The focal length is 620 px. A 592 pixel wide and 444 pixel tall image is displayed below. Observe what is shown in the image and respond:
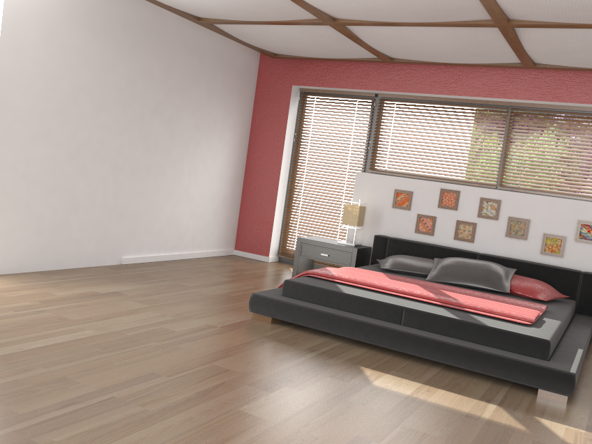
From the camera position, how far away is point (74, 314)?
397 centimetres

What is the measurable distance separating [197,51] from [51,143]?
2037mm

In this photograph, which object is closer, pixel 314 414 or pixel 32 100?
pixel 314 414

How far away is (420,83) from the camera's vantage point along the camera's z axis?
21.3 ft

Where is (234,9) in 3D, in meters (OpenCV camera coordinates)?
(-0.49, -1.71, 4.97)

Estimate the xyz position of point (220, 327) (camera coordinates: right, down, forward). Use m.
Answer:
(-0.50, 0.70, 4.14)

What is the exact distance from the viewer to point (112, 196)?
5690mm

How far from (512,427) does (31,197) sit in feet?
12.7

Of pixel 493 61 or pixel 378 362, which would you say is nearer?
pixel 378 362

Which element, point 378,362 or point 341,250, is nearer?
point 378,362

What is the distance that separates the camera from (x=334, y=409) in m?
2.93

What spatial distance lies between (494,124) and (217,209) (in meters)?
3.18

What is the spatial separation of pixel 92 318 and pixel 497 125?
4389 millimetres

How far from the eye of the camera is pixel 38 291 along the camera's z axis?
4.45 metres

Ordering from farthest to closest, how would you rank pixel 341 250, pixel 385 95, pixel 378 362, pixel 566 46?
pixel 385 95 > pixel 341 250 > pixel 566 46 > pixel 378 362

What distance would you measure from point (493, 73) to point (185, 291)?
368 cm

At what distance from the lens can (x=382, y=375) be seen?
11.7ft

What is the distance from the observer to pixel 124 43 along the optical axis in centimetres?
552

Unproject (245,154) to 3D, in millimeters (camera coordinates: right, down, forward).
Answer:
(-607, -819, 7490)

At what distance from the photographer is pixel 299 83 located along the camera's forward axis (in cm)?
717

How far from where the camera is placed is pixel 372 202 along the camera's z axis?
6634mm

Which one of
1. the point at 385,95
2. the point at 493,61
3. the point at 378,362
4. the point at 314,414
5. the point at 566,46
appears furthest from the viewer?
the point at 385,95

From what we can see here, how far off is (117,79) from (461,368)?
12.4ft
